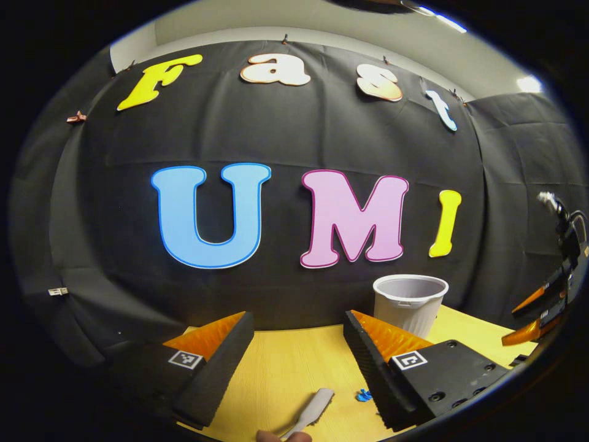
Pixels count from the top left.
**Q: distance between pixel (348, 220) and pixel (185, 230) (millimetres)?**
367

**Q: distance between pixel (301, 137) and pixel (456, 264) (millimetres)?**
739

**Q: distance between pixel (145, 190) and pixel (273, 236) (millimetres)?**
339

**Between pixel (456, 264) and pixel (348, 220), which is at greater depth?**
pixel (456, 264)

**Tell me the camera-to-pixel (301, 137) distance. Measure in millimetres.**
402

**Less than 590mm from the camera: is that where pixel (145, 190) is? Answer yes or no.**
Yes

